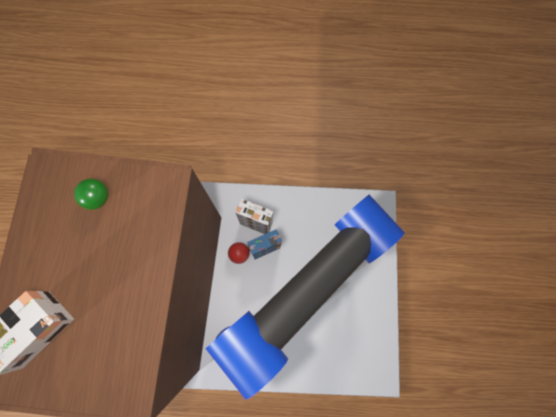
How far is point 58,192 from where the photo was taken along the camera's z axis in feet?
2.476

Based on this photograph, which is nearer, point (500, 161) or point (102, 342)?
point (102, 342)

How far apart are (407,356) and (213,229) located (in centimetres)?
119.2

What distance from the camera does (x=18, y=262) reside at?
0.726m

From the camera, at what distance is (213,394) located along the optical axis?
1.757 metres

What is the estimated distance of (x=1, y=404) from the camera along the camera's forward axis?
2.217 ft

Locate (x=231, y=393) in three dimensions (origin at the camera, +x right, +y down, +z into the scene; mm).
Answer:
(-205, 808, 1760)

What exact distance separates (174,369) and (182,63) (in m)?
1.689

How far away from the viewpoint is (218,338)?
0.604m

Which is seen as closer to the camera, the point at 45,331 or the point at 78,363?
the point at 45,331

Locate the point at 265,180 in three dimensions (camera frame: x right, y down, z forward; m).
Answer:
(-0.063, -0.135, 1.968)

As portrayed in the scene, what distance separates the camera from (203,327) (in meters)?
1.151

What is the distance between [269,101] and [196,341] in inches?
53.28

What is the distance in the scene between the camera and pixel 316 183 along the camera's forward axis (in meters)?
1.971

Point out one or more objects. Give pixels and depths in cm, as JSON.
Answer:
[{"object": "box", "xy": [265, 244], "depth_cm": 108.3}, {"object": "ball", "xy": [91, 194], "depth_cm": 70.1}]

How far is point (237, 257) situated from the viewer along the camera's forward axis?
1.182 metres

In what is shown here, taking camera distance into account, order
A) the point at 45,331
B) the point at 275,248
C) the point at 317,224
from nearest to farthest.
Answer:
the point at 45,331 → the point at 275,248 → the point at 317,224

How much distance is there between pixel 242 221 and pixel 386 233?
53.9 centimetres
